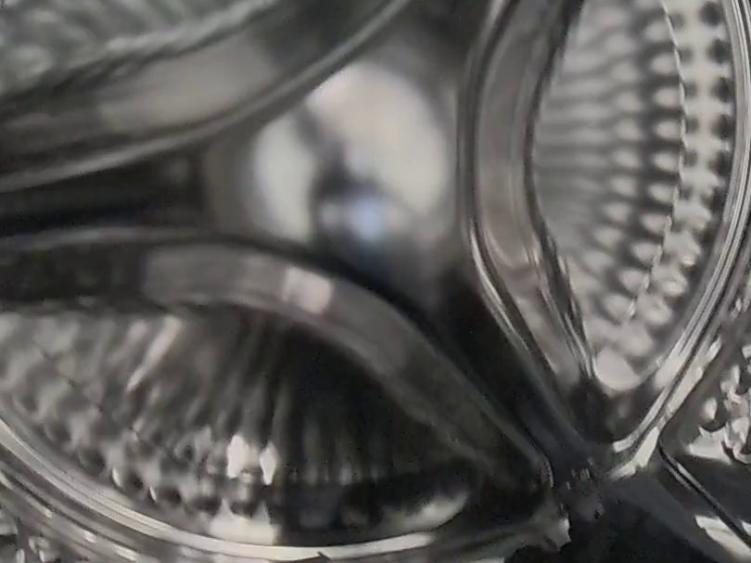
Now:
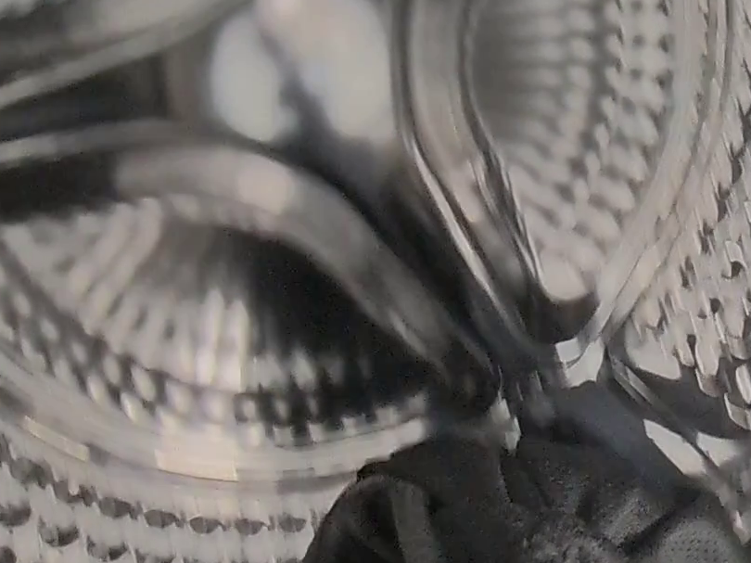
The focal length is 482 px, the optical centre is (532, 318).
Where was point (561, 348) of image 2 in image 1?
[617, 444]
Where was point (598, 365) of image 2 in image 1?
[649, 456]
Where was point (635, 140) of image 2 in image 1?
[687, 225]
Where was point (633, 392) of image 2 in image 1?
[687, 484]
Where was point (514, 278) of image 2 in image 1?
[568, 373]
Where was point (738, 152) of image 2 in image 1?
out of view
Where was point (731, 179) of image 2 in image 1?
out of view
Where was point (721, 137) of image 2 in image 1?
out of view
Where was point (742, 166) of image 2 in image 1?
out of view
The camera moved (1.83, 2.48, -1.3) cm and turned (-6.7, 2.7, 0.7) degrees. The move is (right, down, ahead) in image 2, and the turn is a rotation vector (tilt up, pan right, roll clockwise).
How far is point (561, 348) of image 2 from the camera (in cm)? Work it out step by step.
Same point in image 1: (617, 444)
Lens distortion: small
With the camera's turn undone = (617, 444) rotated by (6.7, -2.7, -0.7) degrees = (593, 384)
Disparity in y = 384 − 348 = 36 px
Pixels from centre = 384 − 318 = 66 px
Depth = (focal length × move down − pixels from centre × move ahead) ÷ disparity = (482 × 2.48 − 66 × (-1.3)) ÷ 36 = (1195.36 − (-85.8)) ÷ 36 = 1281.16 ÷ 36 = 35.6 cm
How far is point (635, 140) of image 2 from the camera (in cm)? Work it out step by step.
Same point in image 1: (687, 225)
Lens distortion: too large to triangulate
Depth by eye ≈ 31.5 cm
